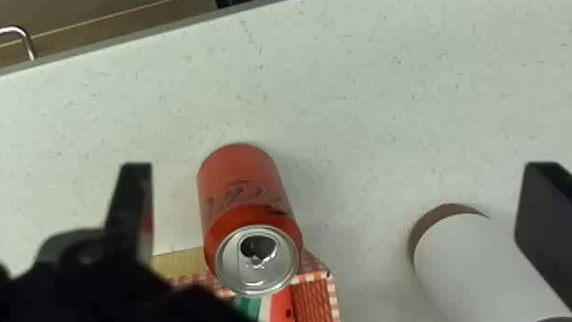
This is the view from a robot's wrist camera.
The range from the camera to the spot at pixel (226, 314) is 0.095m.
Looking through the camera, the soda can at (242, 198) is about 0.468m away.
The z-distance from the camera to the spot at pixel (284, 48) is 0.519m.
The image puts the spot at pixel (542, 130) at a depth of 0.578m.
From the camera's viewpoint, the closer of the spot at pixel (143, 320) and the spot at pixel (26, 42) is the spot at pixel (143, 320).
